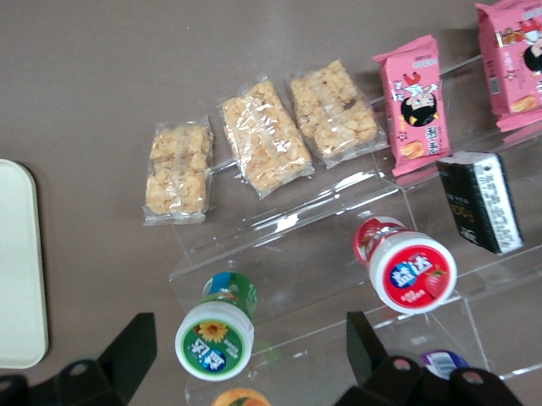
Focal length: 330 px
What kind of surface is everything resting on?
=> The items are on a plain grey-brown surface, many of them on a clear plastic stepped stand.
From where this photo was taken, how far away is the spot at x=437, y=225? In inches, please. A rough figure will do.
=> 15
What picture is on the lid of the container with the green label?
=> A yellow flower
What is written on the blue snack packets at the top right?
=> Those packets are pink, not blue; they have white lettering
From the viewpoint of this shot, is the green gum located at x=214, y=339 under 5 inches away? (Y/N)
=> N
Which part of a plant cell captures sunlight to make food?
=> The chloroplast
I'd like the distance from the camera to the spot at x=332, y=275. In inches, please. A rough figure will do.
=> 16
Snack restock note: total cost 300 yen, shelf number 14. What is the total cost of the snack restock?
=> The total cost of the snack restock is 300 yen.
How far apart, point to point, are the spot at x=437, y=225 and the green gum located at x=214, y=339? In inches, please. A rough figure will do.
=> 11
